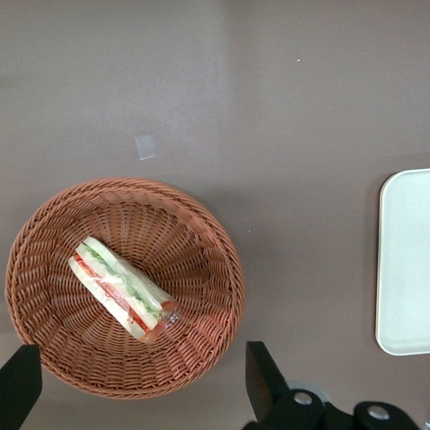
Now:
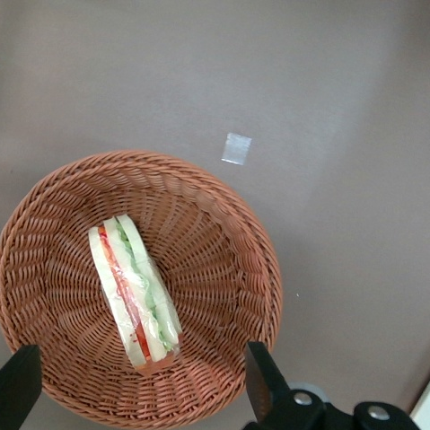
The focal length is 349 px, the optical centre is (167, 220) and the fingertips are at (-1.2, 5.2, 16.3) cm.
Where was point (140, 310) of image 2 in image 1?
[126, 299]
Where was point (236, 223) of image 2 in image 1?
[169, 202]
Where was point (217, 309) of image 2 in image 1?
[194, 271]
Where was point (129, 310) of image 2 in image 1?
[119, 303]
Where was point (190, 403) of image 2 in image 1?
[207, 349]
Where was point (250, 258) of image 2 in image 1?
[194, 223]
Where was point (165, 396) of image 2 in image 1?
[188, 354]
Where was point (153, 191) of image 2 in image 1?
[102, 208]
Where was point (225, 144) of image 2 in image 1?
[137, 146]
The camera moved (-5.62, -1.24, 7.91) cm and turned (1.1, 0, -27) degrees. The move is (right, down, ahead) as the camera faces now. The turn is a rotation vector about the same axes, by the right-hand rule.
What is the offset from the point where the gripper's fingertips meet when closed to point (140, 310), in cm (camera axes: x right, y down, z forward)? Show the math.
Same point in image 1: (126, 299)
Lens distortion: small
Corrected for the turn = (126, 299) rotated by (-1.1, 0, 27) degrees = (93, 278)
Shift in x = 93 − 140 = -47 px
Pixels from centre = 93 − 167 = -74 px
Depth = (focal length × move right − pixels from centre × move ahead) / shift = (349 × (-5.62) − (-74) × 7.91) / (-47) = (-1961.38 − (-585.34)) / (-47) = -1376.04 / (-47) = 29.3 cm
Right of the camera = (x − centre x) × depth / focal length = (140 − 167) × 29.3 / 349 = -2.3 cm
Down from the camera = (y − centre y) × depth / focal length = (310 − 220) × 29.3 / 349 = 7.6 cm
From the fingertips = (right, down, depth) − fingertips = (-2.3, 7.6, 29.3) − (-1.2, 5.2, 16.3) = (-1.1, 2.4, 13.0) cm
Is that point where the fingertips would close? no
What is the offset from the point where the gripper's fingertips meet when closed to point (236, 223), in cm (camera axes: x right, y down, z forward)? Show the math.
Same point in image 1: (169, 202)
Lens distortion: small
Corrected for the turn = (169, 202) rotated by (-1.1, 0, 27) degrees = (175, 211)
Shift in x = 175 − 236 = -61 px
Pixels from centre = 175 − 167 = 8 px
Depth = (focal length × move right − pixels from centre × move ahead) / shift = (349 × (-5.62) − 8 × 7.91) / (-61) = (-1961.38 − 63.28) / (-61) = -2024.66 / (-61) = 33.2 cm
Right of the camera = (x − centre x) × depth / focal length = (236 − 167) × 33.2 / 349 = 6.6 cm
Down from the camera = (y − centre y) × depth / focal length = (223 − 220) × 33.2 / 349 = 0.3 cm
From the fingertips = (right, down, depth) − fingertips = (6.6, 0.3, 33.2) − (-1.2, 5.2, 16.3) = (7.8, -4.9, 16.9) cm
Is that point where the fingertips would close? no
